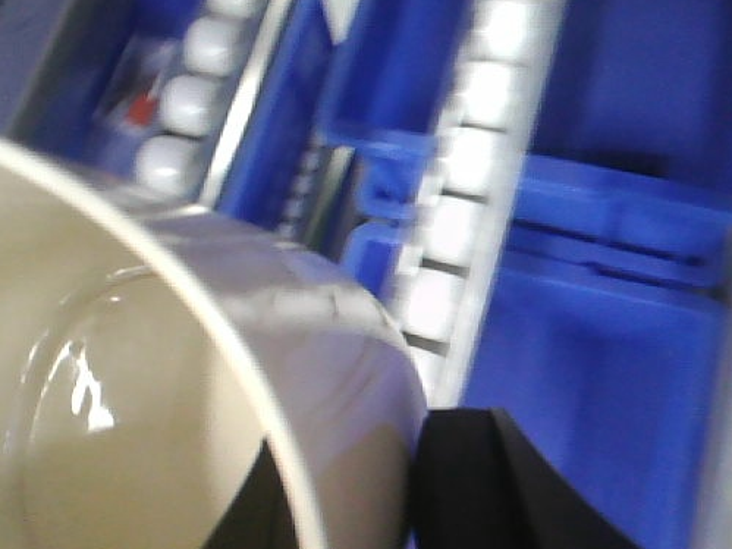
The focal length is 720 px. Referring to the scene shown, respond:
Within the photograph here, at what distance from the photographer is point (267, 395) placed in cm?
7.7

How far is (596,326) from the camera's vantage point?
0.767 meters

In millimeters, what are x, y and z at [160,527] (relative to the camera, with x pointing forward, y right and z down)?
(169, -47, 58)

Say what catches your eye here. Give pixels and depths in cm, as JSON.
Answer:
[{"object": "rails", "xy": [468, 217], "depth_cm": 33.9}]

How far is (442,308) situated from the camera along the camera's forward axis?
1.069 feet

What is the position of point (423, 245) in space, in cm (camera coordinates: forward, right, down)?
(34.1, 2.7, -1.4)

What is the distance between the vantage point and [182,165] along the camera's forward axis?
14.18 inches

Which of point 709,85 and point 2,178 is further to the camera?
point 709,85

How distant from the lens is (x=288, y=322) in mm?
92

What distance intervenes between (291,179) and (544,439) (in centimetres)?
43.6

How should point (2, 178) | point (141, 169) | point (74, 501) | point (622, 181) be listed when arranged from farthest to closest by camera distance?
point (622, 181) → point (141, 169) → point (74, 501) → point (2, 178)

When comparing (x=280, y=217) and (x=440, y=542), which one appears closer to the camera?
(x=440, y=542)

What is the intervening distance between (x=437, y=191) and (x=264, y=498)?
10.77 inches

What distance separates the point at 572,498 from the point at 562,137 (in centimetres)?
68.8

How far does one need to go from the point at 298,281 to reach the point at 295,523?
4.0 centimetres

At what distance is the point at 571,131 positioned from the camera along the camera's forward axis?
28.71 inches

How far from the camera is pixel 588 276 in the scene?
70.0 cm

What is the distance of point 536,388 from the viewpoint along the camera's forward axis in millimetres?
786
